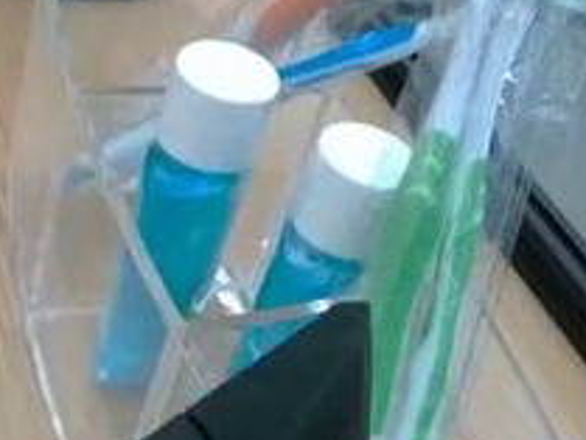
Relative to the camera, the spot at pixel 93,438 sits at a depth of 9.3in.
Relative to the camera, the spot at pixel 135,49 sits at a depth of 14.2in.
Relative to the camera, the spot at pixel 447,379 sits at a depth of 7.1in.
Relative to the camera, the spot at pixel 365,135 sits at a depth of 7.5in.
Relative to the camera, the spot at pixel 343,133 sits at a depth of 7.5in.
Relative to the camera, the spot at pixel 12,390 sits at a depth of 9.4in.
